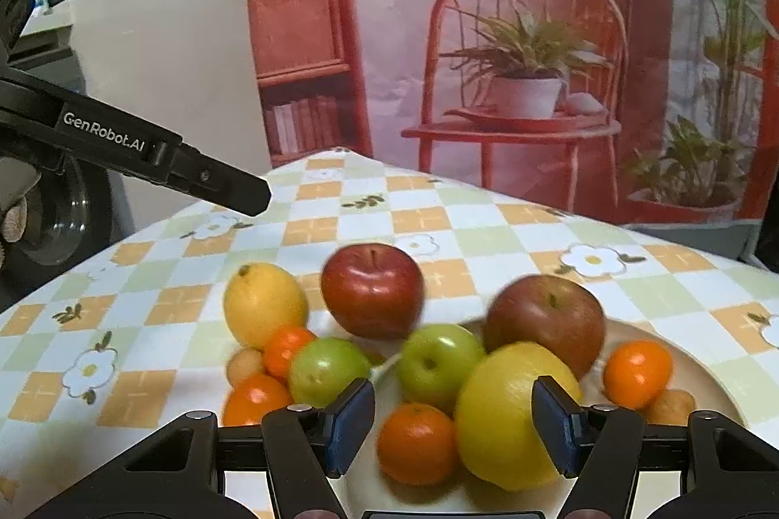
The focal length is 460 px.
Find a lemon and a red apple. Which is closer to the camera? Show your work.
Lemon: at (500, 447), depth ≈ 17.2 cm
Red apple: at (373, 293), depth ≈ 26.7 cm
Compare the depths: 17.2 < 26.7
Closer: lemon
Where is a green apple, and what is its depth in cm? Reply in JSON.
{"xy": [325, 366], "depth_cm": 22.0}
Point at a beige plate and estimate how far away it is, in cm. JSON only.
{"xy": [366, 489], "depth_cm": 18.9}
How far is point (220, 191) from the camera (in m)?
0.186
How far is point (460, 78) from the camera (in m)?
0.827
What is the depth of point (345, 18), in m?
0.732
